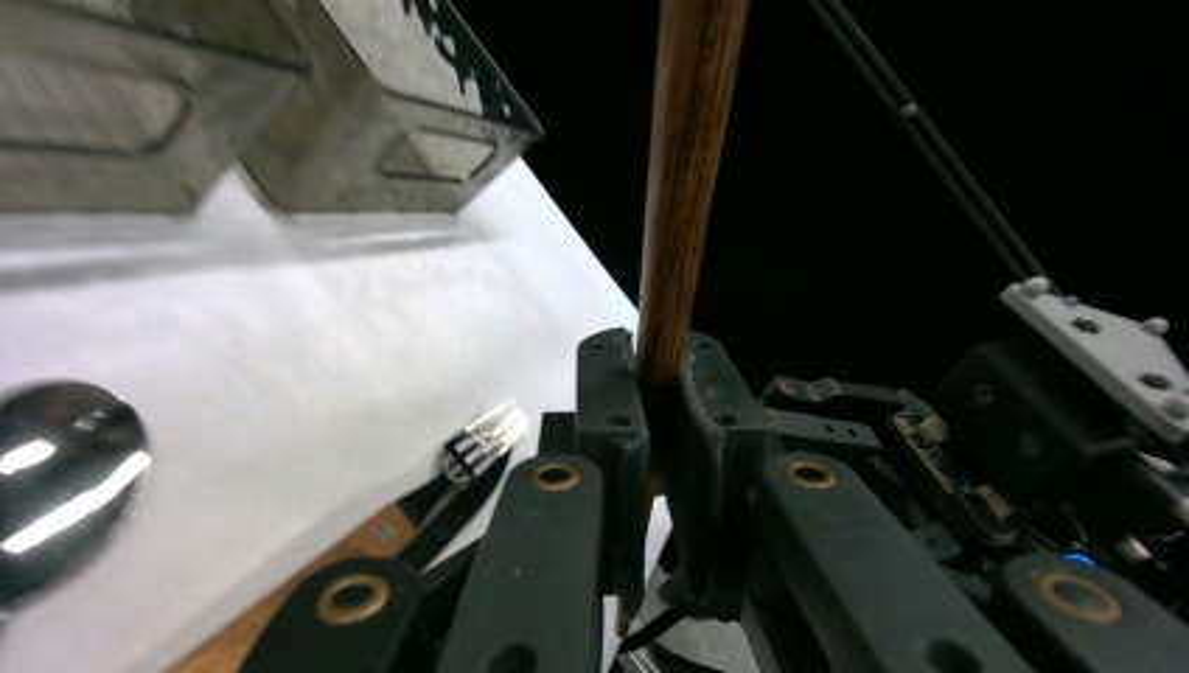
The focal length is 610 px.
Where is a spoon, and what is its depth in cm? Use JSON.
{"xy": [77, 458], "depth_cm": 14.3}
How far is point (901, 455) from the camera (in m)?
0.197
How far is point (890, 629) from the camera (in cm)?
4.7
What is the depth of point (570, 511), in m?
0.065
